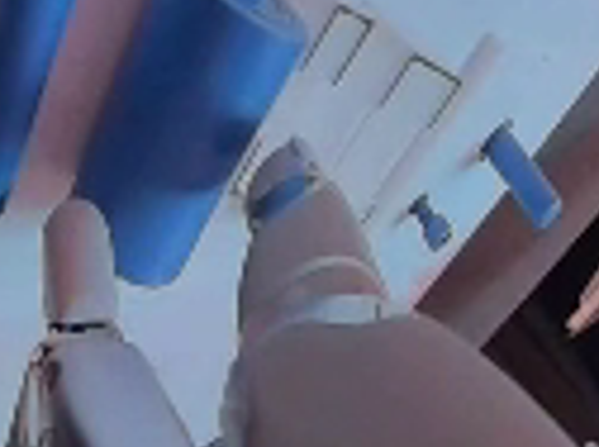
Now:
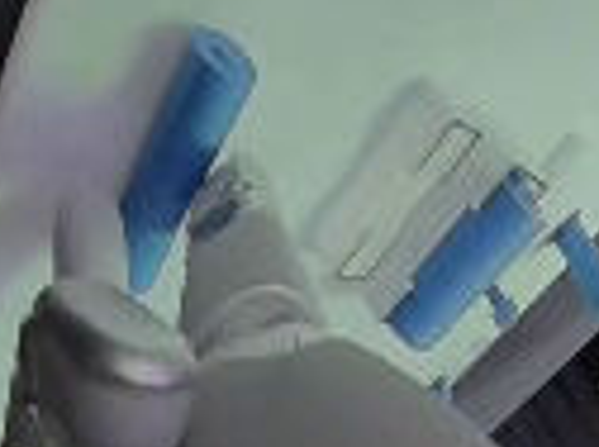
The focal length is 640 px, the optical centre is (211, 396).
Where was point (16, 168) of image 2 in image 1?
out of view
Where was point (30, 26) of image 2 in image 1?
out of view
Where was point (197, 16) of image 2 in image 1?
out of view
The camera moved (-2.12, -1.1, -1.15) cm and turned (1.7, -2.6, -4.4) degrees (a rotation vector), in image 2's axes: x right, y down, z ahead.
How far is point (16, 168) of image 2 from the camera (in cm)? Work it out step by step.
In image 1: out of view, so can't triangulate
Depth by eye ≈ 11.7 cm
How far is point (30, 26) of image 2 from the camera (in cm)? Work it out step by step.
In image 1: out of view, so can't triangulate
Depth by eye ≈ 9.7 cm
